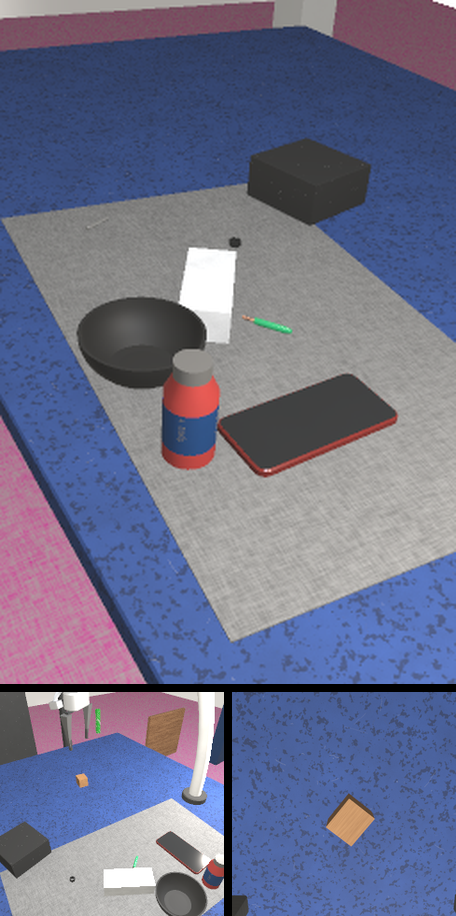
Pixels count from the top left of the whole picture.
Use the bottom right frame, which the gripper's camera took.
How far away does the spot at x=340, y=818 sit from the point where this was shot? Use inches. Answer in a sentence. In camera coordinates, the spot at x=340, y=818 has a depth of 10.2 inches.
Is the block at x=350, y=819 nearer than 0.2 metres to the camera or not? no
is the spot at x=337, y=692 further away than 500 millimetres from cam no
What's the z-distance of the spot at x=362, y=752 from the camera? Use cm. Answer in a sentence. From the lens, the spot at x=362, y=752 is about 27.8 centimetres away.
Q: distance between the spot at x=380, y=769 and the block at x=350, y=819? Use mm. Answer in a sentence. The distance separating the spot at x=380, y=769 and the block at x=350, y=819 is roughly 72 millimetres.
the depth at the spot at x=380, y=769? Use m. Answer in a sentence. The range from the camera to the spot at x=380, y=769 is 0.282 metres.
